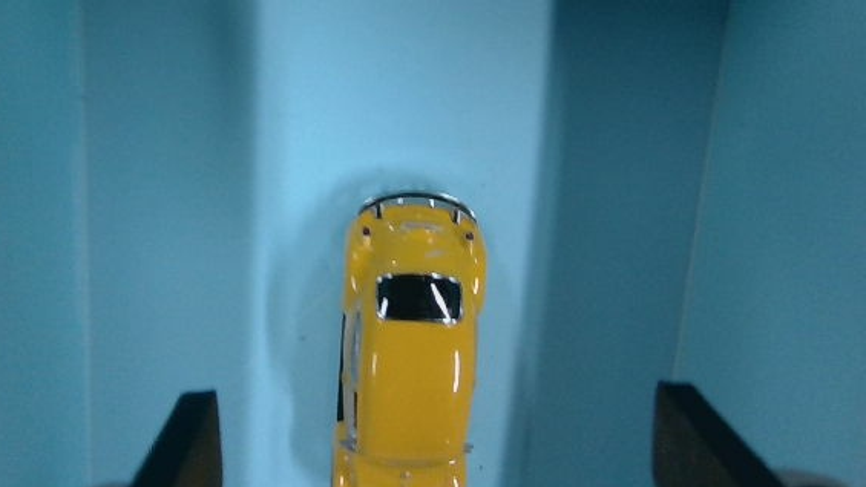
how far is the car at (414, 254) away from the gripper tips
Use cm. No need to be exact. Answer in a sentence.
The straight-line distance between the gripper tips and the car at (414, 254) is 7 cm.

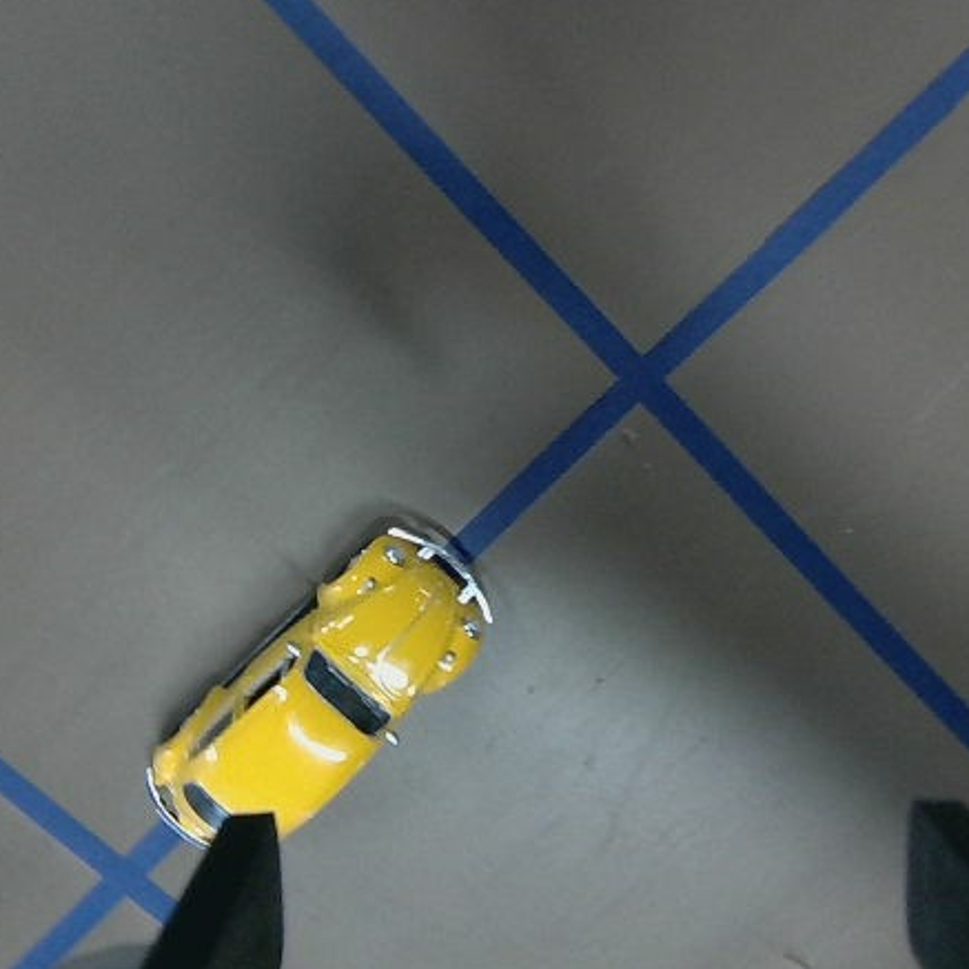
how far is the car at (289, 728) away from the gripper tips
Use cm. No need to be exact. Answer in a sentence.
The straight-line distance between the gripper tips and the car at (289, 728) is 16 cm.

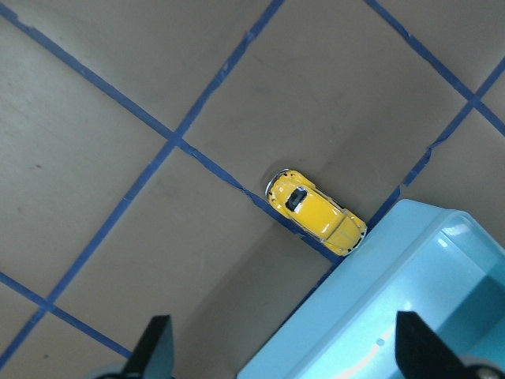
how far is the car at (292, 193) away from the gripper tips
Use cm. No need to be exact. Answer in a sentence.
The straight-line distance between the gripper tips and the car at (292, 193) is 23 cm.

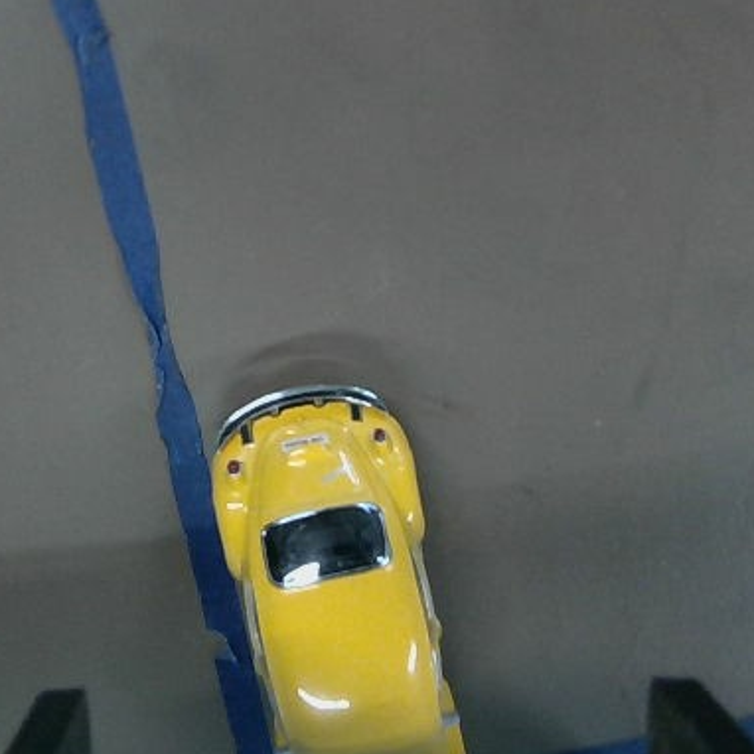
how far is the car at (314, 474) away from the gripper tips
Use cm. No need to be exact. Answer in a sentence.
The straight-line distance between the gripper tips and the car at (314, 474) is 6 cm.

